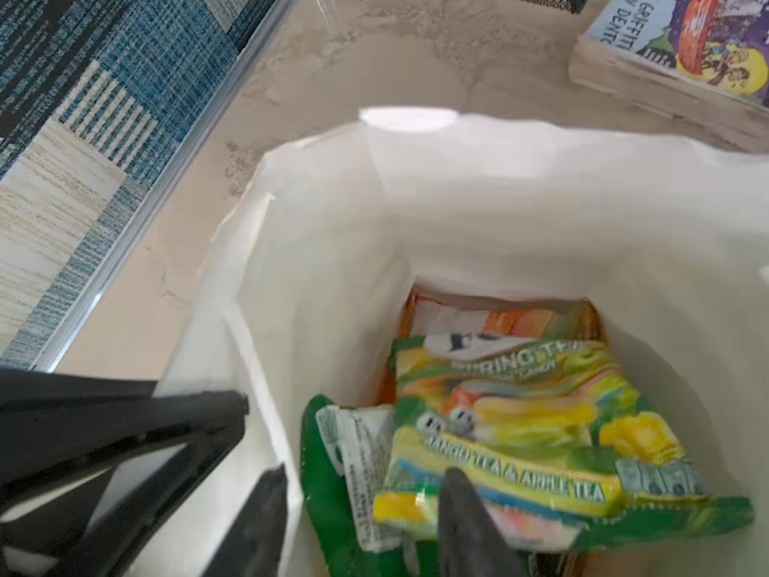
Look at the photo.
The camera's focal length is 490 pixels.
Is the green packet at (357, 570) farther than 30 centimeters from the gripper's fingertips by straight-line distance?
No

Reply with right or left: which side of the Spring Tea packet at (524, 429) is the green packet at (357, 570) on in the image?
Left

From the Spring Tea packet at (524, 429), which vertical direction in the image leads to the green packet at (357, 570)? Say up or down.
Down

